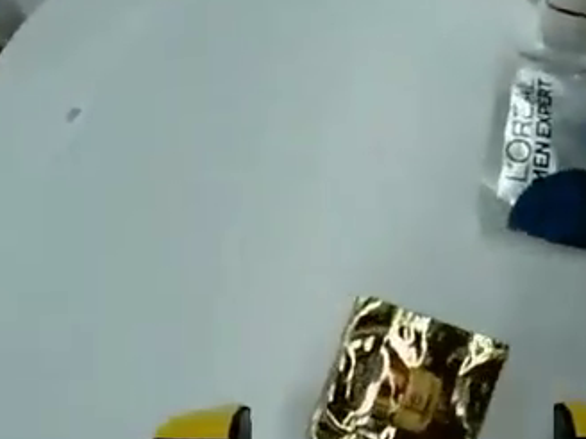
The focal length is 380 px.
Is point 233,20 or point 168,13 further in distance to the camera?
point 168,13

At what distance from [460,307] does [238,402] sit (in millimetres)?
101

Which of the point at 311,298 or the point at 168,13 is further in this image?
the point at 168,13

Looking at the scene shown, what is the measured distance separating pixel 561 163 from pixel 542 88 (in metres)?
0.045

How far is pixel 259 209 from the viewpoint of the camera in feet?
0.581

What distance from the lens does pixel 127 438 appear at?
15.9 cm

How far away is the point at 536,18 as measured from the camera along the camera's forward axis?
17.1cm

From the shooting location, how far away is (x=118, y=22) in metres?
0.326

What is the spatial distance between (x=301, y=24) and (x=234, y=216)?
5.26 inches

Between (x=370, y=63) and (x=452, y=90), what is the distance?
0.157 ft

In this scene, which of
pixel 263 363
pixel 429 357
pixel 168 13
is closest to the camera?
pixel 429 357

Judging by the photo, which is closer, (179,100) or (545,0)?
(545,0)

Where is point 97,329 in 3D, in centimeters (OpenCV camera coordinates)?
(-11.5, 5.7, 18.8)

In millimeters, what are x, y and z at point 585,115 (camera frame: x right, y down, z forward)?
(135, -55, 137)

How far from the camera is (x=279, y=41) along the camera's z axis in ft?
0.723

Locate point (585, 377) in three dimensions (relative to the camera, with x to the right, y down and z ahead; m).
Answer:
(0.109, 0.061, 0.103)

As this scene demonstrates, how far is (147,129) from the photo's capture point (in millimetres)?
229

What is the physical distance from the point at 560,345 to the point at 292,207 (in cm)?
12.8

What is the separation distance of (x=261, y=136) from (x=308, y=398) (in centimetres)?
12.7

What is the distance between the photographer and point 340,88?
19.0 cm

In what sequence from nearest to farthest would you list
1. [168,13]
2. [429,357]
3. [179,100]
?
1. [429,357]
2. [179,100]
3. [168,13]

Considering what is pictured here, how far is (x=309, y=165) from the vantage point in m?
0.177

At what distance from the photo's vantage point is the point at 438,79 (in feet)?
0.569
